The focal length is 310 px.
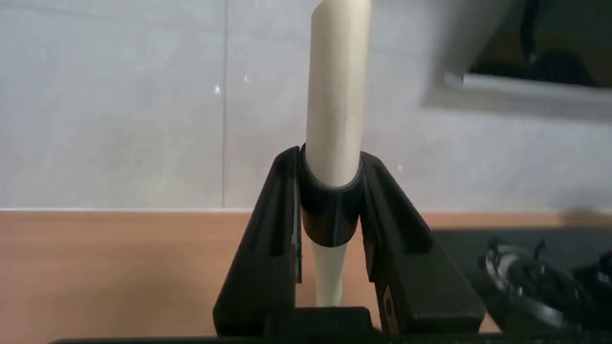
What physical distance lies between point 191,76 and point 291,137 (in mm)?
241

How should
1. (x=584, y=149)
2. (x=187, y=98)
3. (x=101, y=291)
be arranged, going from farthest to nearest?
1. (x=584, y=149)
2. (x=187, y=98)
3. (x=101, y=291)

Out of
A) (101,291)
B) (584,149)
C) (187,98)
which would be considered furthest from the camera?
(584,149)

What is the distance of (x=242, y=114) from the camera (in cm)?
65.7

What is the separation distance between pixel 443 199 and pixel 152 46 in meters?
0.806

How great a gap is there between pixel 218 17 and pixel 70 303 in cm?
53.5

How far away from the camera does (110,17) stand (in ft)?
1.698

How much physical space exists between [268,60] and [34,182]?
56.0 centimetres

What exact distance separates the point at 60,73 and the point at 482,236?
0.956 m

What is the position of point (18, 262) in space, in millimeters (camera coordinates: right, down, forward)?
(-491, 152, 510)

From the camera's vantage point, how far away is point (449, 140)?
729 mm

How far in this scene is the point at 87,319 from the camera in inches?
17.86

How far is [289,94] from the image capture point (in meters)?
0.646

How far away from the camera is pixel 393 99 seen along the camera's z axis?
666 mm

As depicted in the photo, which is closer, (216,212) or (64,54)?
(64,54)

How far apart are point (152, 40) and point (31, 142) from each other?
12.92 inches

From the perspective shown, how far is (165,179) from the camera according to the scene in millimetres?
701

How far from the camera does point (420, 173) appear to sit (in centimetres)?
79.0

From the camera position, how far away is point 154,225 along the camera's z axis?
0.644 meters

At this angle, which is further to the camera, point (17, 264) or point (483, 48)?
point (483, 48)

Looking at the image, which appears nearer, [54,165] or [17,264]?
[17,264]

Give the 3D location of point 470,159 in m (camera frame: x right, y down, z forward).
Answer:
(0.415, -0.037, 0.776)

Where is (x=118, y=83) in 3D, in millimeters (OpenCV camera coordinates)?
(-358, -170, 574)
